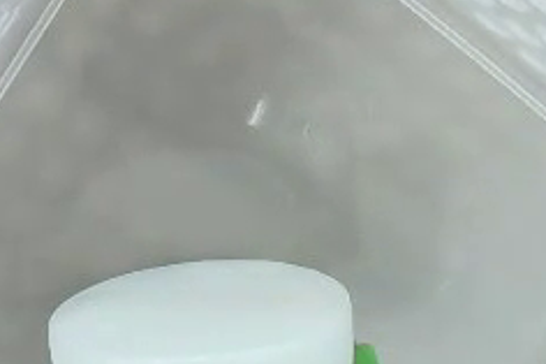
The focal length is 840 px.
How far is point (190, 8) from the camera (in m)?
0.155
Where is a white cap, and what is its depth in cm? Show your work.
Position in the image: (209, 351)
Edges: (53, 363), (353, 344)
Apparent span = sqrt((353 - 53)^2 + (363 - 344)^2) = 301 px
Real span ≈ 4.7 cm
Depth = focal length * real span / apparent span = 840 * 4.7 / 301 = 13.1 cm
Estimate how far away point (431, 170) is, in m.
0.167
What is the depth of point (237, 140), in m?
0.164
